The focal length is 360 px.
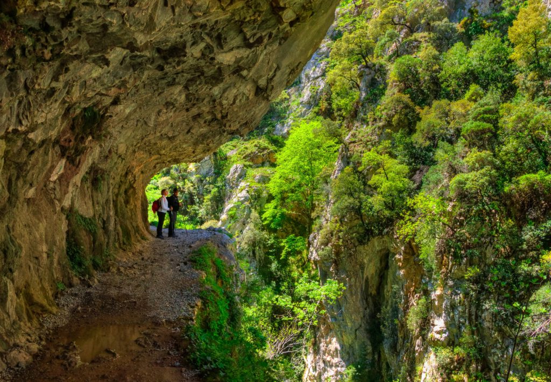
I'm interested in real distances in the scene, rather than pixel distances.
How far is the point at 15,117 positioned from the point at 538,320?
534 inches

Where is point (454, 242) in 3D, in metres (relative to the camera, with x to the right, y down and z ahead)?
(7.12, 2.06, 14.18)

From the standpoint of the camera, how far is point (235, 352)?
671 centimetres

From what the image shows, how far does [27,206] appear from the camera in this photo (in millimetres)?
6090

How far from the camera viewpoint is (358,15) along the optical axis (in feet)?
129

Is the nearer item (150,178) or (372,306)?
(150,178)

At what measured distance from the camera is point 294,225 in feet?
93.8

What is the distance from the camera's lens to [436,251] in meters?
14.9

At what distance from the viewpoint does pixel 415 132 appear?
774 inches

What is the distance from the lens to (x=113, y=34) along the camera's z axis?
4.87 meters

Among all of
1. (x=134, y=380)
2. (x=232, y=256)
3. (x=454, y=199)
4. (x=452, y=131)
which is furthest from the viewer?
(x=452, y=131)

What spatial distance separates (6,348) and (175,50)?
203 inches

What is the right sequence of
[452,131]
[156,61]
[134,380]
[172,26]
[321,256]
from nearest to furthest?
[134,380] < [172,26] < [156,61] < [452,131] < [321,256]

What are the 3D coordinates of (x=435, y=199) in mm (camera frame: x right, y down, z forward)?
(6889, 383, 15430)

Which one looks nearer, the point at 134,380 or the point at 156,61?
the point at 134,380

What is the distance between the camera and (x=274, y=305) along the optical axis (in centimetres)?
2297

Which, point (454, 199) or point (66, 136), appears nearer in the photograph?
point (66, 136)

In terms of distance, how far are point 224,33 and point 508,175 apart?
1276 centimetres

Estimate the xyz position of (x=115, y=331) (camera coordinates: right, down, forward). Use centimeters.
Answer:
(-256, 224, 572)

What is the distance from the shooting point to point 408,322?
52.3ft

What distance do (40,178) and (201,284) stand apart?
12.6 feet

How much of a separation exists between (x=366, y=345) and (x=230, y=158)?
2392cm

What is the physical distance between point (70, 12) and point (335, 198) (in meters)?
17.1
